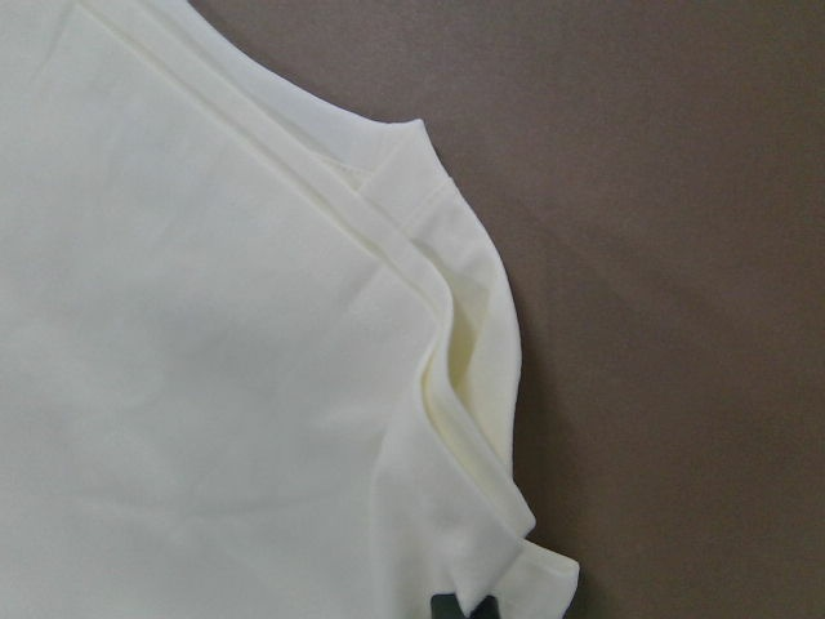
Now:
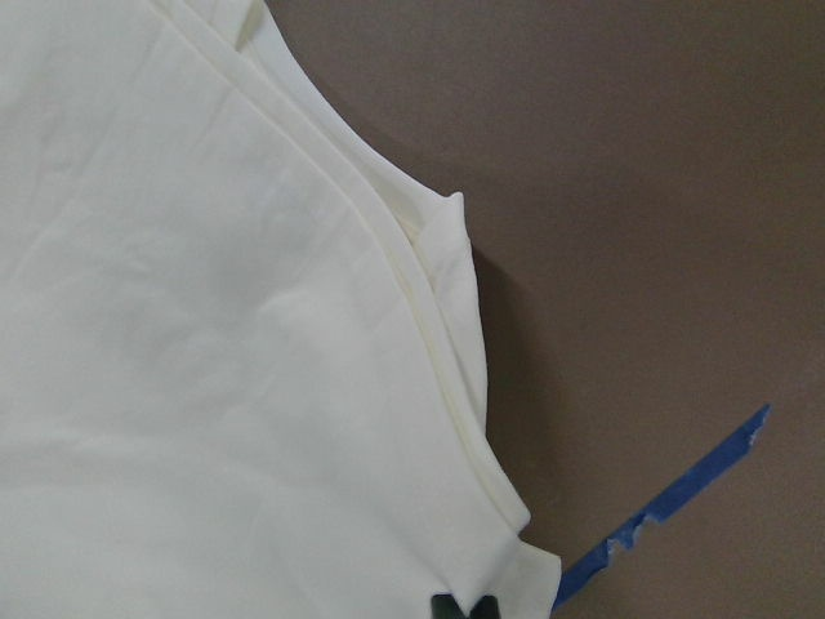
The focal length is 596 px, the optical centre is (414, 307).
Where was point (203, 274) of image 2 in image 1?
[215, 369]
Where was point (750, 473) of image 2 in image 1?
out of view
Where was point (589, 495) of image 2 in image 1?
out of view
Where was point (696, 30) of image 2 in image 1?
out of view
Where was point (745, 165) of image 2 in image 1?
out of view
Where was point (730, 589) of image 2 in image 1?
out of view
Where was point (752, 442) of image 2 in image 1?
out of view
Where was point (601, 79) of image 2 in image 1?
out of view
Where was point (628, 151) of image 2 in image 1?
out of view
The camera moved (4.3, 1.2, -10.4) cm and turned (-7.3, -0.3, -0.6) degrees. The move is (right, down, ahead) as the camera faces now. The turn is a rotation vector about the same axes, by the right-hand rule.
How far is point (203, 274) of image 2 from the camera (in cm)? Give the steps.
In image 1: (215, 369)
Lens distortion: small
Corrected for the turn = (215, 369) rotated by (7.3, 0.3, 0.6) degrees = (219, 291)
Parallax in y = 291 - 274 = 17 px
Pixels from centre = 291 - 307 = -16 px
Depth = (focal length * move down - pixels from centre * move ahead) / parallax = (596 * 1.2 - (-16) * (-10.4)) / 17 = (715.2 - 166.4) / 17 = 548.8 / 17 = 32.3 cm
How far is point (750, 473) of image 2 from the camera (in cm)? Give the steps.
In image 1: out of view, so can't triangulate
Estimated depth ~ 25.3 cm
